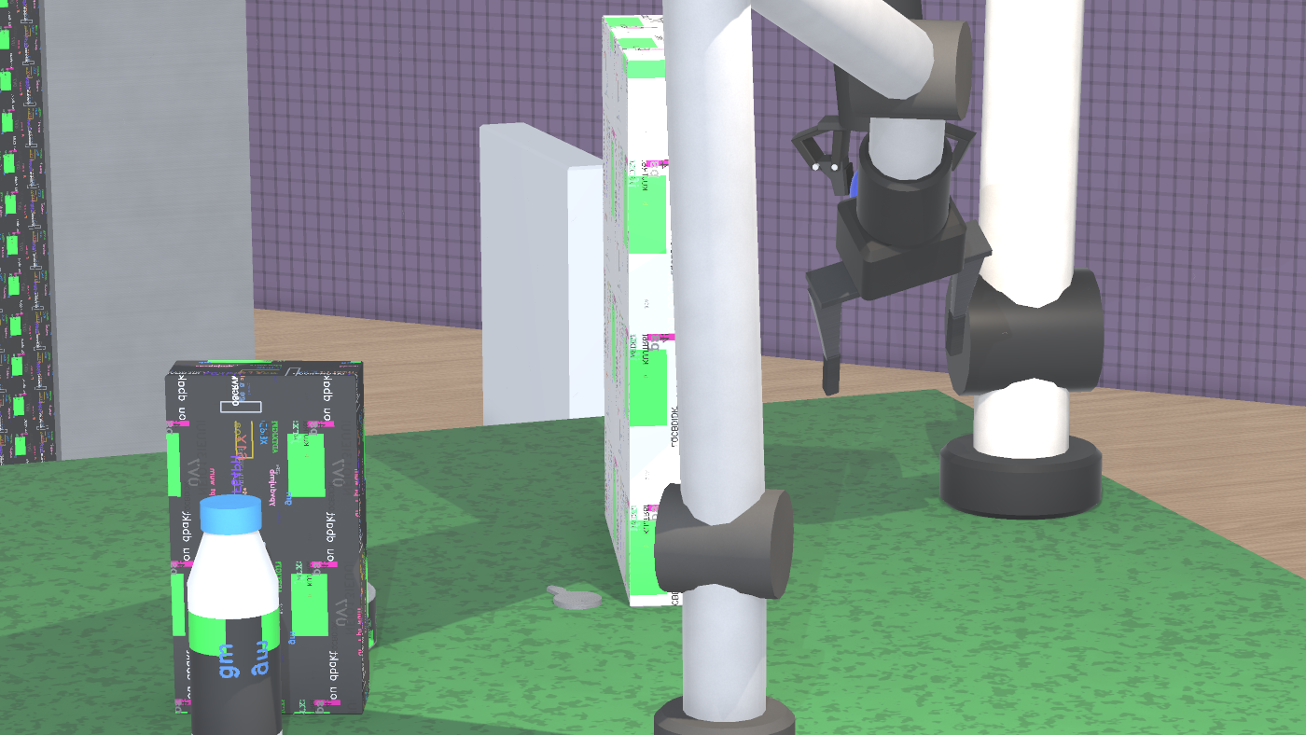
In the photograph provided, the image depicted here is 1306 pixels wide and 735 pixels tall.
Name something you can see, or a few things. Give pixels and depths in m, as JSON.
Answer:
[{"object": "key", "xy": [574, 599], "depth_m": 2.157}]

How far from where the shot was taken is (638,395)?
2.12 meters

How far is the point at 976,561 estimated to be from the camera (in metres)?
2.25

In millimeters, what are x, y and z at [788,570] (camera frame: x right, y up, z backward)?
(66, -99, -1839)

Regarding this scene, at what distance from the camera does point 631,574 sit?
84.52 inches

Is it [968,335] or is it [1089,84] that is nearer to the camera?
[968,335]

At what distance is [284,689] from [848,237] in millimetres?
416

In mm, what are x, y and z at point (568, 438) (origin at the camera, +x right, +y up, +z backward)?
(-57, -48, -2558)

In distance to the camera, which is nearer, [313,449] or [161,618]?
[313,449]

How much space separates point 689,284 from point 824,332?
411 millimetres

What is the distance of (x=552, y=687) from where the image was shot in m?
2.00

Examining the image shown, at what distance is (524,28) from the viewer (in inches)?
232.41

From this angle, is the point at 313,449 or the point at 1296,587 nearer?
the point at 313,449

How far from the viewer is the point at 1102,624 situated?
2115 millimetres

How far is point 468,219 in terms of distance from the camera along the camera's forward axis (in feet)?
19.73

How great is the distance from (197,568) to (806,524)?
0.57 meters

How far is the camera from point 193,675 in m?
1.86

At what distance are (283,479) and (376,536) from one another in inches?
15.00
